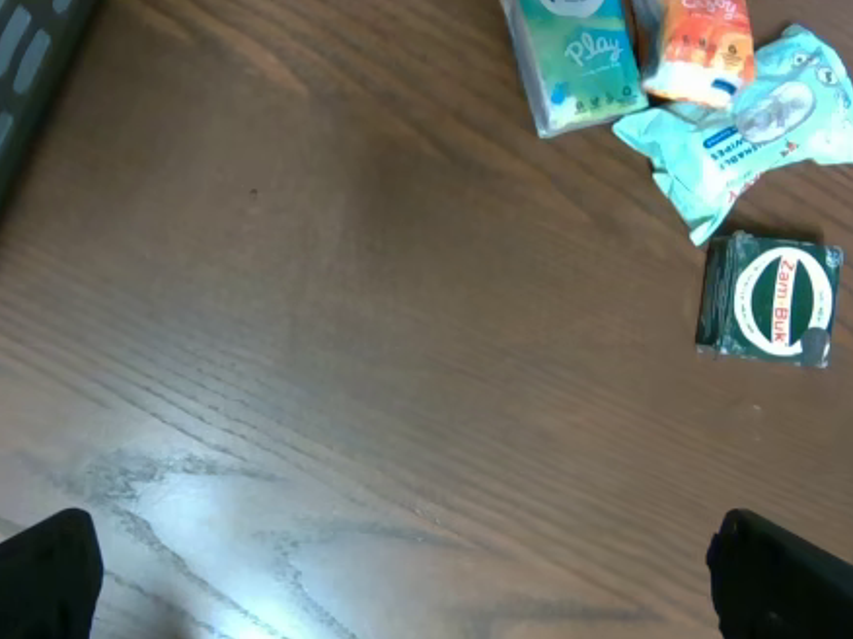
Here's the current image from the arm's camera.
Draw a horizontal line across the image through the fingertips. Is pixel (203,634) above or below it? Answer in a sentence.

Pixel (203,634) appears below the fingertips in the image.

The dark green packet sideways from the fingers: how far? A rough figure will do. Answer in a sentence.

The left/right gap between the gripper fingers and the dark green packet measures 19 cm to the right.

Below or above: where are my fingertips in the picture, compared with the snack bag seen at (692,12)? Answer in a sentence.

In the picture, the fingertips are below the snack bag seen at (692,12).

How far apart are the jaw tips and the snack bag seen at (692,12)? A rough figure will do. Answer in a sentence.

The separation between the fingertips and the snack bag seen at (692,12) measures 29 cm.

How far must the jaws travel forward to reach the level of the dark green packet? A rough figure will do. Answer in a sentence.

The approach depth from the fingertips to the dark green packet is about 23 cm.

